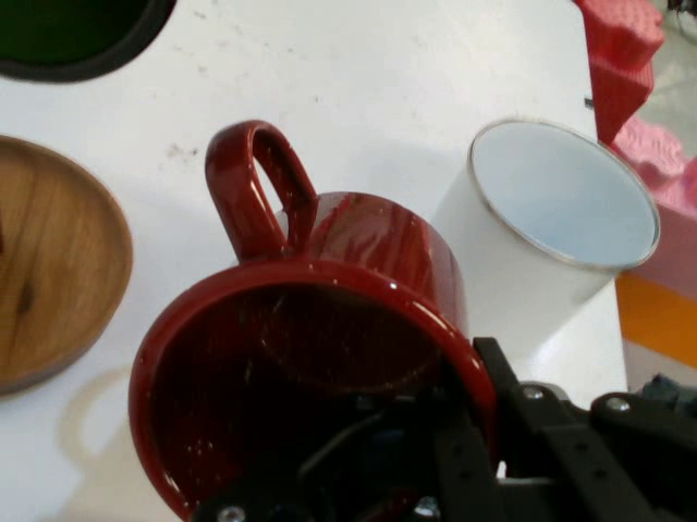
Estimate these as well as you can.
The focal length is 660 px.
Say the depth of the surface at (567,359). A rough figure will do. Around 404 mm
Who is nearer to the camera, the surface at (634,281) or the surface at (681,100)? The surface at (634,281)
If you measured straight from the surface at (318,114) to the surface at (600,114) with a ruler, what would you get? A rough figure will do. Around 857 mm
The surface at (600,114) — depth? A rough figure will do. Around 1177 mm
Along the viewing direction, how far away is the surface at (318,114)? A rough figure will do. Around 474 mm
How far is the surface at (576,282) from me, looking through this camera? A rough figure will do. Around 325 mm
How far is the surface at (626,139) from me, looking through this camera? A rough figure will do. Around 1207 mm
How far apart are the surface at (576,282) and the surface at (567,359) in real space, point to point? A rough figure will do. Around 96 mm
